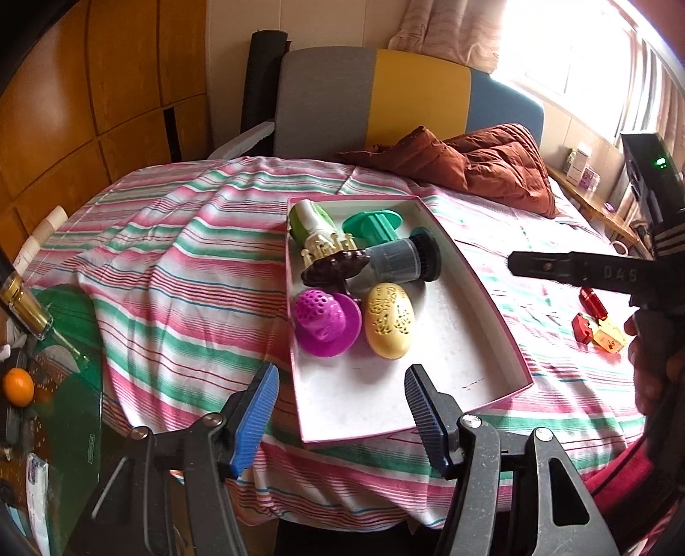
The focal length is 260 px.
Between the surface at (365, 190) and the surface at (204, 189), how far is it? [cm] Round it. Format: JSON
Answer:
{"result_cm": 30}
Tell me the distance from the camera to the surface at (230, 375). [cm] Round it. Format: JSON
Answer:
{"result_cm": 20}
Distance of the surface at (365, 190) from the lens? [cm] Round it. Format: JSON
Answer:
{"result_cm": 42}
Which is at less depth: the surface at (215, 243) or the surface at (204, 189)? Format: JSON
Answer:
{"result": "surface at (215, 243)"}
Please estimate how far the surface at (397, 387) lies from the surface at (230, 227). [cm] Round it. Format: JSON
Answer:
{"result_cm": 30}
